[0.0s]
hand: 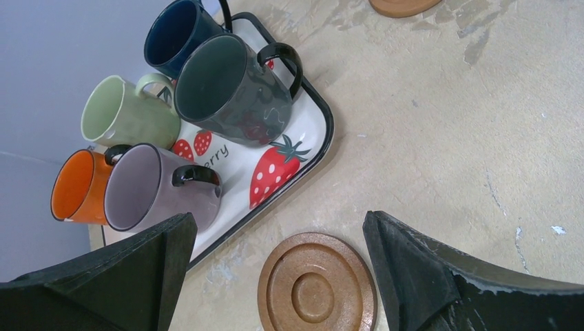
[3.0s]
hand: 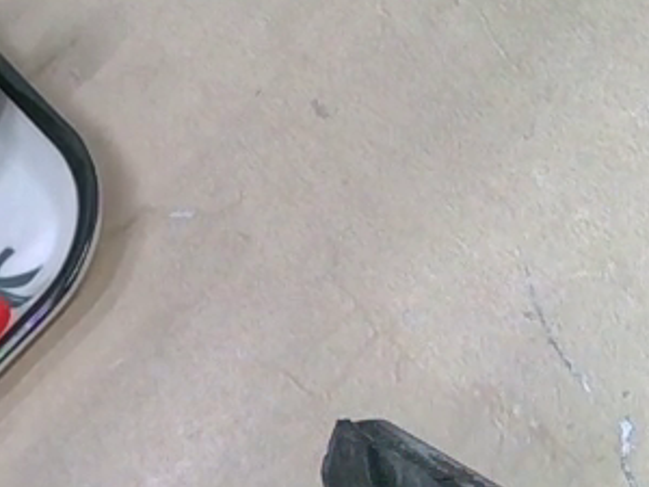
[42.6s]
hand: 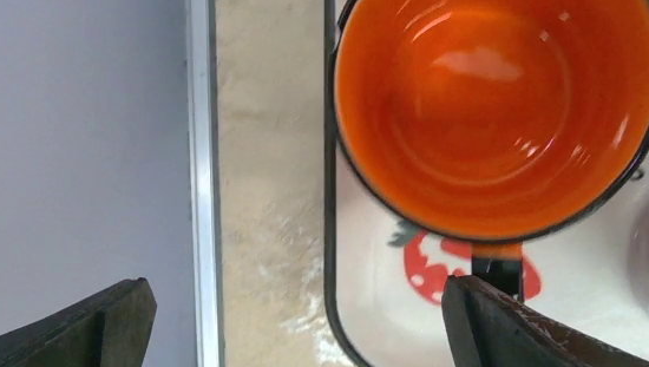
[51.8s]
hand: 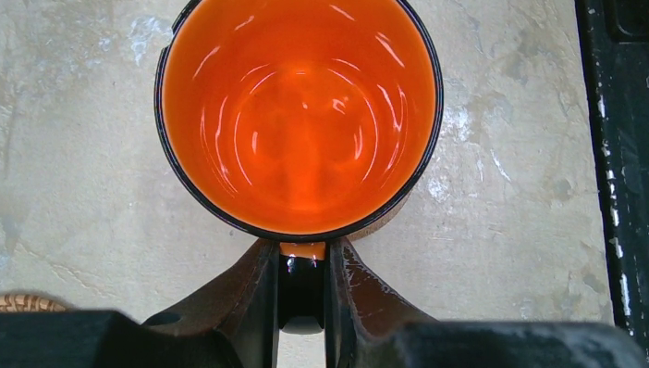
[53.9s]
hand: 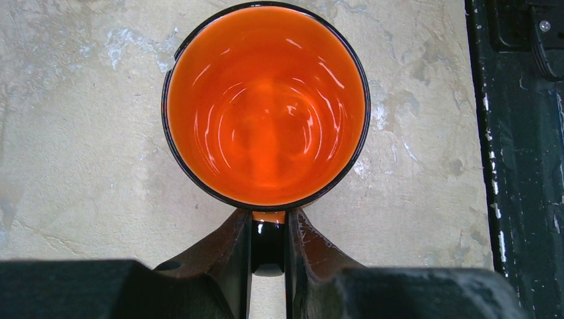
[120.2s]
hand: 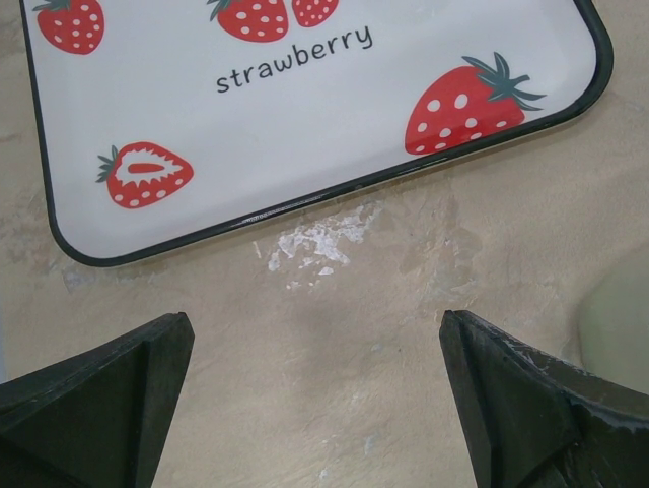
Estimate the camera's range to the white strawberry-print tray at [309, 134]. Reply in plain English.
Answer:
Depth: 27.6 cm.
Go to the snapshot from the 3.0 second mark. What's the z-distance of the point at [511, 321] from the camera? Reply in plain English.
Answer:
26.0 cm or so.
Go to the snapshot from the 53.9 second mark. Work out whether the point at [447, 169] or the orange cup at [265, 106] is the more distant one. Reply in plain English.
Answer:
The point at [447, 169] is farther.
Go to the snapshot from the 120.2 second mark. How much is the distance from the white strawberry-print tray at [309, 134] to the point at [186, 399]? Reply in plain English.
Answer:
Estimated: 17.8 cm.
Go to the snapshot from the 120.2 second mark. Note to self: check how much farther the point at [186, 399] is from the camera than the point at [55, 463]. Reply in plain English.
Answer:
Approximately 18.0 cm.
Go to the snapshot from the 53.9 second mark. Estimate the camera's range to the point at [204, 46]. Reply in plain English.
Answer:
I'd estimate 12.3 cm.
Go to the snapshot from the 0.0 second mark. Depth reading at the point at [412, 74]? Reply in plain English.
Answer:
Approximately 26.8 cm.
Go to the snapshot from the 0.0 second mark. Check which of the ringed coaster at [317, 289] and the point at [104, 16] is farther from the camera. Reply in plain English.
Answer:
Looks like the point at [104, 16].
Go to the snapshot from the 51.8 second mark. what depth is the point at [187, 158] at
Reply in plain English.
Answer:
Around 12.0 cm.
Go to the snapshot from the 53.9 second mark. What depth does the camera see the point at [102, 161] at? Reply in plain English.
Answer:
Around 20.0 cm.
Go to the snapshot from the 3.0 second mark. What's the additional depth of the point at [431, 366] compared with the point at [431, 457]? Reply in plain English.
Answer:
Depth difference is 13.5 cm.
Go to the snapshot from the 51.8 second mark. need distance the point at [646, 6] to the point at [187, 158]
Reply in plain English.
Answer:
It's about 30.4 cm.
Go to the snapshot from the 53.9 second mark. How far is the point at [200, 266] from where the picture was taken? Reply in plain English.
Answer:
7.1 cm or so.
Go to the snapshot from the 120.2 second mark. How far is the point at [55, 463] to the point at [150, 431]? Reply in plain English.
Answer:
~4.0 cm
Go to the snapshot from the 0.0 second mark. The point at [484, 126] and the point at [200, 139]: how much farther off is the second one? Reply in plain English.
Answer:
The point at [200, 139] is 15.7 cm farther back.
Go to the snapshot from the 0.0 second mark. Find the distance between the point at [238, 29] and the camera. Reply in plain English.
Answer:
About 39.5 cm.
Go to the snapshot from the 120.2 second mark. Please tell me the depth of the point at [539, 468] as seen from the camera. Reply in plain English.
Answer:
Estimated at 8.0 cm.
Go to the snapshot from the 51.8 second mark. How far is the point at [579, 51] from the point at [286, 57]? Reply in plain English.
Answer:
21.6 cm or so.
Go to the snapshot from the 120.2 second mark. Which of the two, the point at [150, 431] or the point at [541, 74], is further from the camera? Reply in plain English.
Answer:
The more distant is the point at [541, 74].
